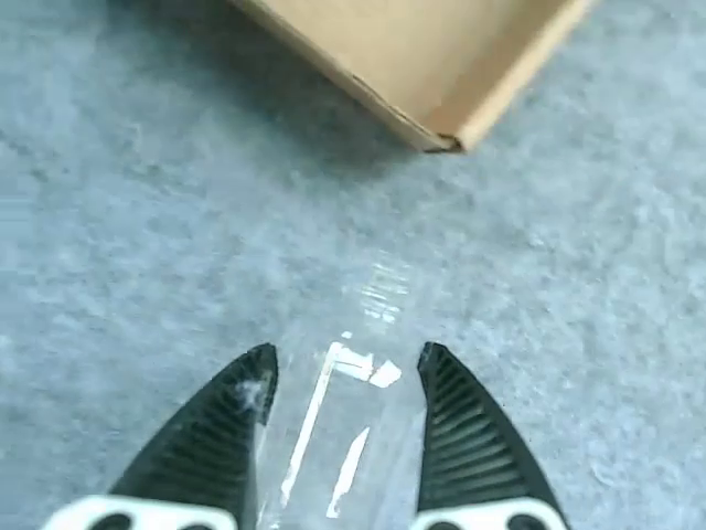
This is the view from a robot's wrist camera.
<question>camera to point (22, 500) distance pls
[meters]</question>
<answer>Roughly 0.177 m.</answer>
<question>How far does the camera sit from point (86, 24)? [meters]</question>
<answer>Roughly 0.155 m.</answer>
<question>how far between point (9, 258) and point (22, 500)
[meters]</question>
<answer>Roughly 0.088 m.</answer>
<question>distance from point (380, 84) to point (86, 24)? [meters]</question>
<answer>Roughly 0.094 m.</answer>
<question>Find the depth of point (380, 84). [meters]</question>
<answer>Roughly 0.165 m.</answer>
